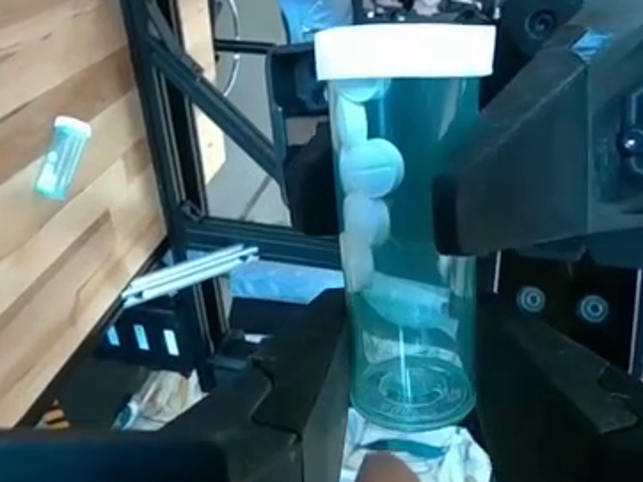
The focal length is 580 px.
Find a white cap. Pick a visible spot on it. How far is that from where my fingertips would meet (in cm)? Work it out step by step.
Where the fingertips would meet: at (419, 319), depth ~ 11.0 cm
White cap: at (404, 50), depth ~ 8.3 cm
Ahead = object depth - fingertip depth = 8.3 - 11.0 = -2.7 cm
Right of the fingertips ~ -0.5 cm
Down from the fingertips ~ -4.3 cm
Straight-line distance = sqrt(ahead**2 + right**2 + down**2) = sqrt((-2.7)**2 + (-0.5)**2 + (-4.3)**2) = 5.1 cm
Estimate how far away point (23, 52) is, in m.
0.420
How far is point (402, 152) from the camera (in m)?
0.089
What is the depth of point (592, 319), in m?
0.151
